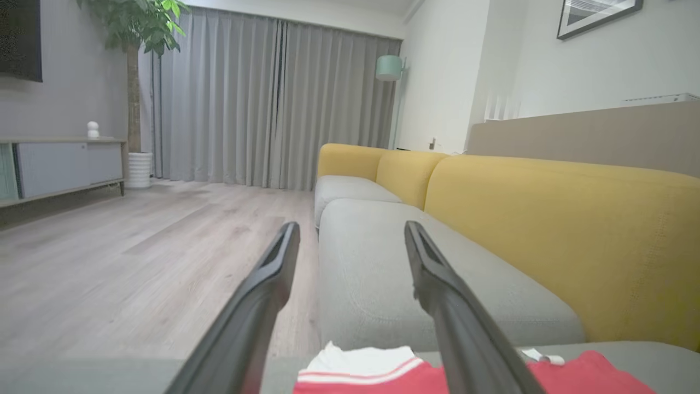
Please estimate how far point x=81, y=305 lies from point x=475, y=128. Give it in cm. 211.9 cm
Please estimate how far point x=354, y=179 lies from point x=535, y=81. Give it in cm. 147.5 cm
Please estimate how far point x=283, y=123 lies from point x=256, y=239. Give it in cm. 213.7 cm
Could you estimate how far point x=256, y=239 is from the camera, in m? 1.705 m
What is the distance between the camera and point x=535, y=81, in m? 1.560 m
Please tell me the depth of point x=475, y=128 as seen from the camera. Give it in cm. 170.7 cm
